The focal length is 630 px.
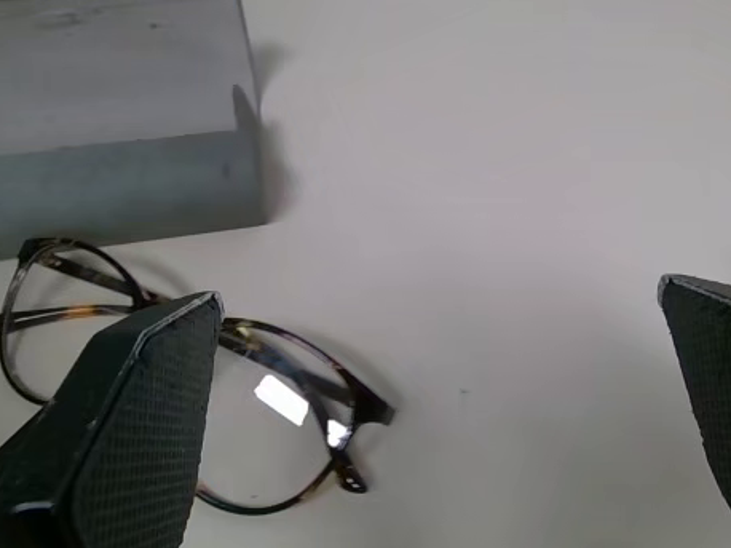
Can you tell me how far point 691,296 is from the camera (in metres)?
0.090

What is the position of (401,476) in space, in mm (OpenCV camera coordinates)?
(9, 53, 163)

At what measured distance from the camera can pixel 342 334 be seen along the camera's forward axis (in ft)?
0.634

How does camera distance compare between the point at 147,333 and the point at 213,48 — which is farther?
the point at 213,48

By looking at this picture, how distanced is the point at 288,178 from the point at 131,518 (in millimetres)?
185

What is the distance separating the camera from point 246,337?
7.62 inches

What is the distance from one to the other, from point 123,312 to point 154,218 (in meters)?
0.032

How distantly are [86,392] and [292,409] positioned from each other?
11.6 centimetres

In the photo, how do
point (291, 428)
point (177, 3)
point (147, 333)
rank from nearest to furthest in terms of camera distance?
point (147, 333), point (291, 428), point (177, 3)

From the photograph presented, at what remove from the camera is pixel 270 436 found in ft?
0.566

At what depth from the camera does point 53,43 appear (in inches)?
10.07

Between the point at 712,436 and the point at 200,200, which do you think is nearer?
the point at 712,436

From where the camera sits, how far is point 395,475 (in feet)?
0.536

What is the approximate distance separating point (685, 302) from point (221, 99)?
218 millimetres

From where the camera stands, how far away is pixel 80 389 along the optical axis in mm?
66

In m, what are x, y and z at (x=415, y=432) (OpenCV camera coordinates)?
(0.014, 0.043, 0.171)

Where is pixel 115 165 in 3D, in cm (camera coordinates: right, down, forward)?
(-8.0, -3.5, 20.4)

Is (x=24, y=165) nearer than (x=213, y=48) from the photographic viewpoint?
Yes

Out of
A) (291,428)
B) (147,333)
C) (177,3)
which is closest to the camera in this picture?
(147,333)

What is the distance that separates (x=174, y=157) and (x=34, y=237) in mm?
54

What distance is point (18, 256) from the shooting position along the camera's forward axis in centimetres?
21.7

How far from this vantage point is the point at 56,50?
0.257 m
